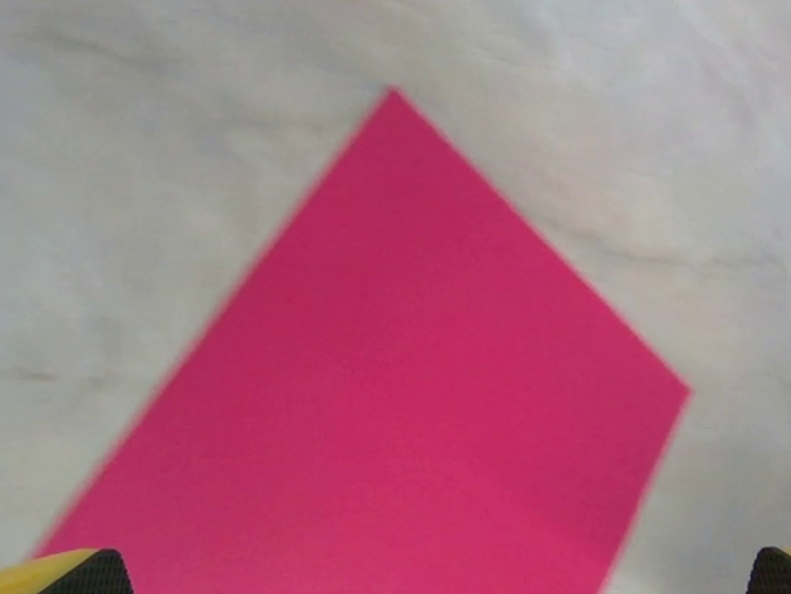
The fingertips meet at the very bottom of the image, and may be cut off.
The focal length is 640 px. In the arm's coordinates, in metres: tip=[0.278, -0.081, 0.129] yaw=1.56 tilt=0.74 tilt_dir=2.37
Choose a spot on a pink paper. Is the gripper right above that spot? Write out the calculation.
Pink paper: at (367, 509)
Going straight down, the gripper lands at: (230, 479)
Offset right in the image: about 0.044 m
Offset up in the image: about -0.014 m
Image right, in the arm's axes = (cos(yaw), sin(yaw)) = (cos(1.56), sin(1.56)) = (0.011, 1.000)
Image up, in the arm's axes = (-sin(yaw), cos(yaw)) = (-1.000, 0.011)
Move = offset right * image right + offset up * image up = 0.044 * (0.011, 1.000) + (-0.014) * (-1.000, 0.011) = (0.014, 0.044) m
Target = tip + move = (0.278, -0.081) + (0.014, 0.044) = (0.292, -0.037) m
Length of the move = sqrt(0.014^2 + 0.044^2) = 0.046 m
Lined up (within 0.02 m)? 0.046 >= 0.02, so no
